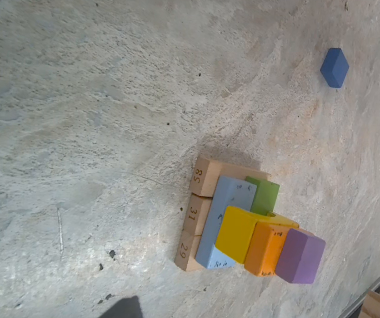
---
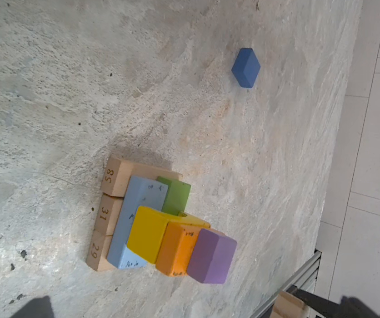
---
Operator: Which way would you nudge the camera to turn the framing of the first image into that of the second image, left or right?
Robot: right
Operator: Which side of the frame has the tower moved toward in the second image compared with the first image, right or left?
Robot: left
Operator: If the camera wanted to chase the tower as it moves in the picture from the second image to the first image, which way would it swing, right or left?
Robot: right
